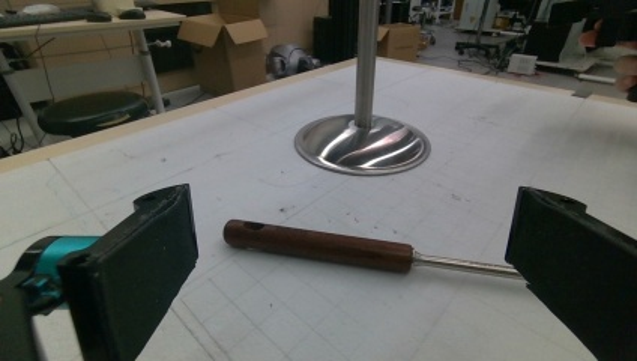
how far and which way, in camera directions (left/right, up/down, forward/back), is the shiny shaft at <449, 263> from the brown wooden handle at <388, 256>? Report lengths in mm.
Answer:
39 mm to the right, 5 mm down, 2 mm forward
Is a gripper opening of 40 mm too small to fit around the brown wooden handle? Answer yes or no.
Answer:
No
